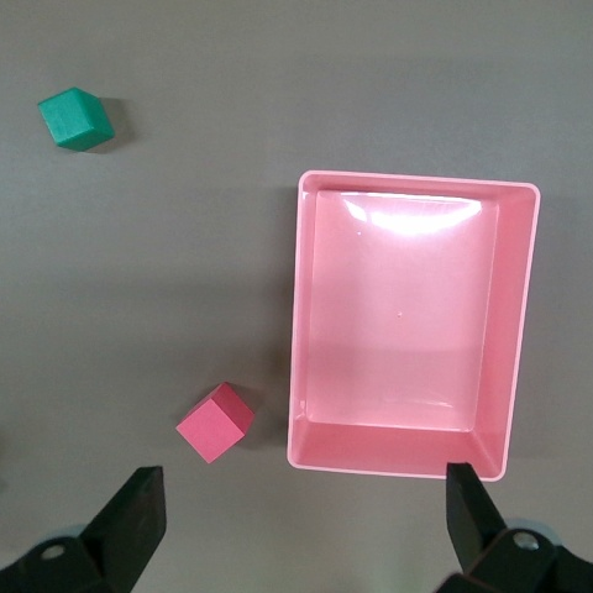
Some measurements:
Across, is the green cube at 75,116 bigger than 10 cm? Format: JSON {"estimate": false}
